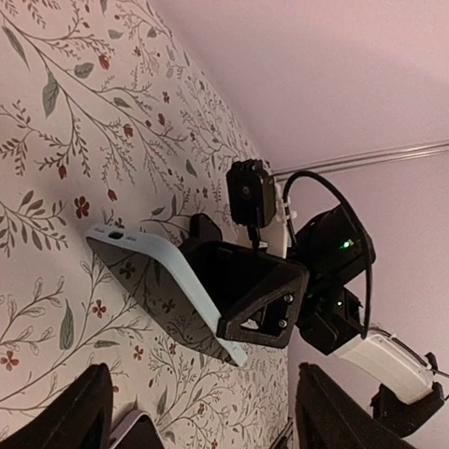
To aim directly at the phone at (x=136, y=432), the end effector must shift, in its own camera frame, down.
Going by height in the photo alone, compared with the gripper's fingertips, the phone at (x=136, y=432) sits lower.
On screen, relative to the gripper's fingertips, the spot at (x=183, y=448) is lower.
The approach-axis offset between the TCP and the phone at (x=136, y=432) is 6.0 centimeters.
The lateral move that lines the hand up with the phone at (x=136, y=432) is 5.5 centimeters left.
